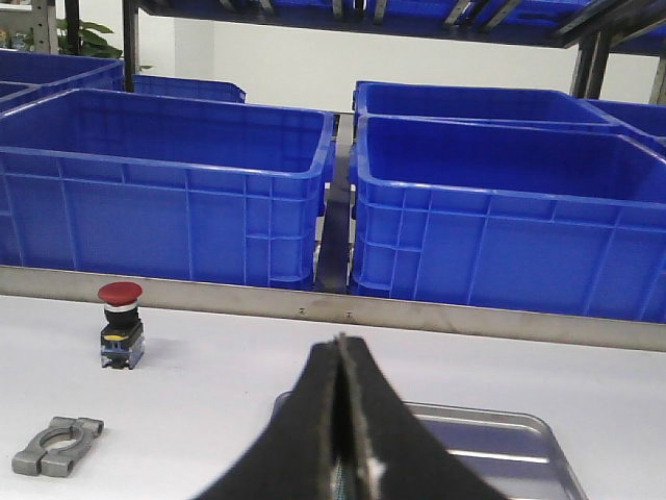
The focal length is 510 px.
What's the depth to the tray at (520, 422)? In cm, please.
44.5 centimeters
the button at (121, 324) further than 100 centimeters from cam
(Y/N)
N
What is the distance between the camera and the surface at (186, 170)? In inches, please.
21.6 inches
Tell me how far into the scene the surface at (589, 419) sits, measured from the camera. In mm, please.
470 millimeters
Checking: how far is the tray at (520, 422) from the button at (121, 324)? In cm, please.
36.8 centimeters
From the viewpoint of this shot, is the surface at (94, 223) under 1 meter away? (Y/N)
Y
